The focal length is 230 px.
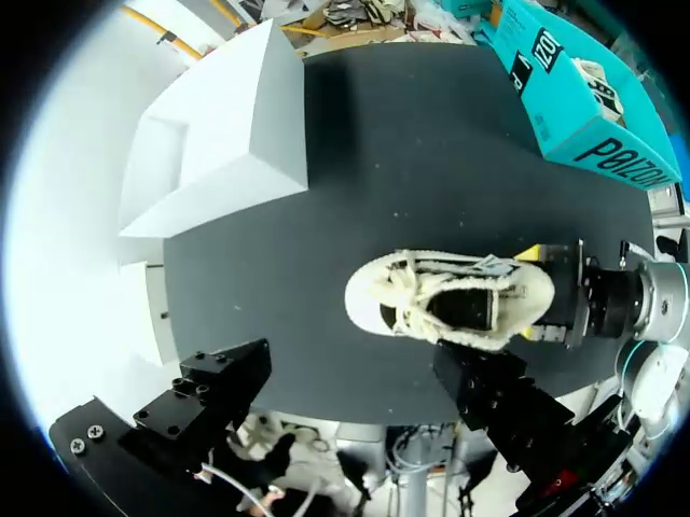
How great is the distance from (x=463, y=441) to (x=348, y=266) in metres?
0.97

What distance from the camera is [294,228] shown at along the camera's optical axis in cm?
32.2

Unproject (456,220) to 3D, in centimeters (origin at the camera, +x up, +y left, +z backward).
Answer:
(5.7, -13.7, -27.1)

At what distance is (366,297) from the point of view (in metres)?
0.25

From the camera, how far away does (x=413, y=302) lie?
0.682 ft

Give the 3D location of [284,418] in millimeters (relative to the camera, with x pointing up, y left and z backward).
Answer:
(-1017, 441, -1207)

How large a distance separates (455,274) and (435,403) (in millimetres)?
212

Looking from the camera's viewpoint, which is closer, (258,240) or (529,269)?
(529,269)

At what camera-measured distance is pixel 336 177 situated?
0.31 meters

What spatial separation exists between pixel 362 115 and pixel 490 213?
0.23m

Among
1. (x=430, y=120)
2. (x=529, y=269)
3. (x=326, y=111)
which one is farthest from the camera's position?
(x=326, y=111)

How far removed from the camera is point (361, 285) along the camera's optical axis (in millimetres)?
253

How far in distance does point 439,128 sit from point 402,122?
5.4 cm

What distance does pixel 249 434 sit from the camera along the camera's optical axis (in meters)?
1.22

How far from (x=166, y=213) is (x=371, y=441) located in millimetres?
1058

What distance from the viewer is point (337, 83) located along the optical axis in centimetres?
29.9

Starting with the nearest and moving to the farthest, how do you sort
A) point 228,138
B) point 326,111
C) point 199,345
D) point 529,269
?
point 529,269, point 326,111, point 228,138, point 199,345

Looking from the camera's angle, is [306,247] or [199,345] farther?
[199,345]

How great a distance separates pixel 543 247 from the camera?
202 mm

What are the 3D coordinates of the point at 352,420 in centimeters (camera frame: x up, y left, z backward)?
(-25.9, -0.2, -31.4)

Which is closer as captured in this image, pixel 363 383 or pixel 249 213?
pixel 363 383

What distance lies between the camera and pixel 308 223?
31.6cm

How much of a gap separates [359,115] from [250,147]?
0.20 m
